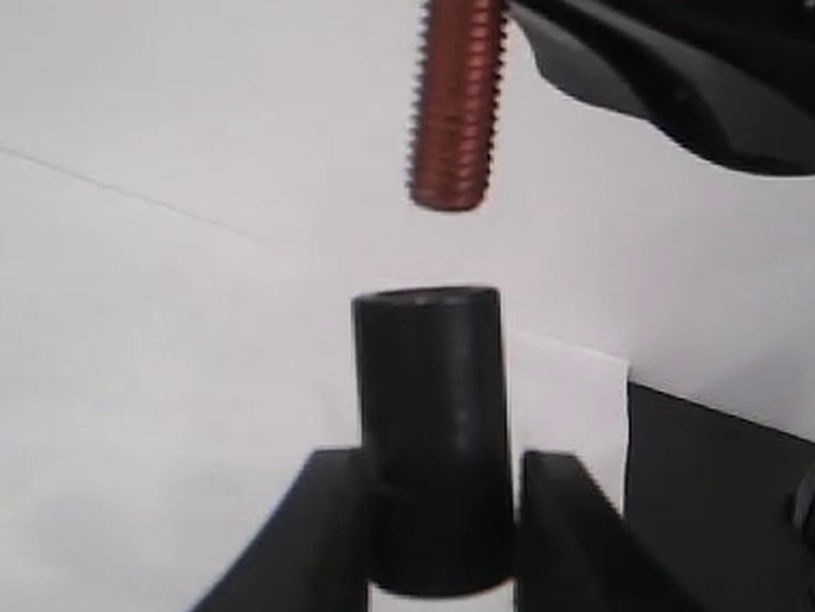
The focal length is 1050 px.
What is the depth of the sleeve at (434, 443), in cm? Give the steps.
Real span ≈ 3.3 cm
Opposite edges: (425, 290), (445, 597)
Apparent span = sqrt((445 - 425)^2 + (597 - 290)^2) = 308 px
Distance from the camera = focal length * real span / apparent span = 1050 * 3.3 / 308 = 11.2 cm
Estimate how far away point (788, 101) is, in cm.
15.5
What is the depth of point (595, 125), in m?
0.64
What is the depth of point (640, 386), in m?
0.70
